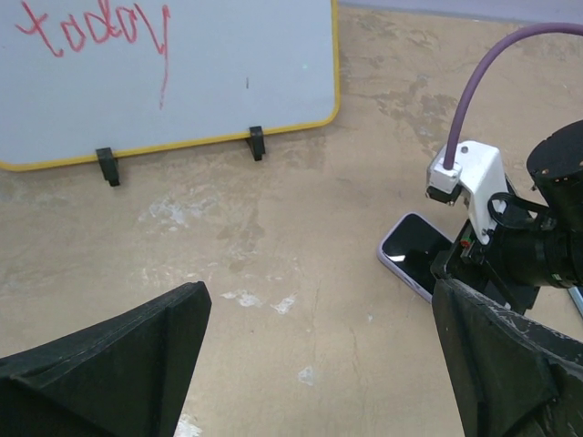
How far does the hand need to go straight ahead to be even with the yellow-framed whiteboard at (142, 76)? Roughly 26.6 centimeters
lateral offset of the yellow-framed whiteboard at (142, 76) from the gripper fingers? 18.1 centimeters left
